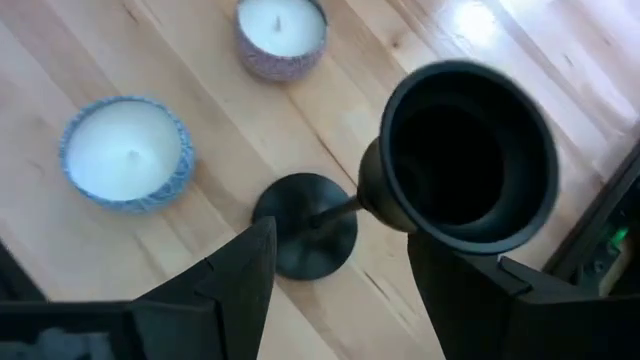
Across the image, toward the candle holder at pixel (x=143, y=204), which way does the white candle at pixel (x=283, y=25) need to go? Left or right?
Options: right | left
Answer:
left
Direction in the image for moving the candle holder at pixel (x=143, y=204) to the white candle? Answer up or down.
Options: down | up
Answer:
up
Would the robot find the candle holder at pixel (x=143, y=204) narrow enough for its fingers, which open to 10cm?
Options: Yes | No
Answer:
Yes
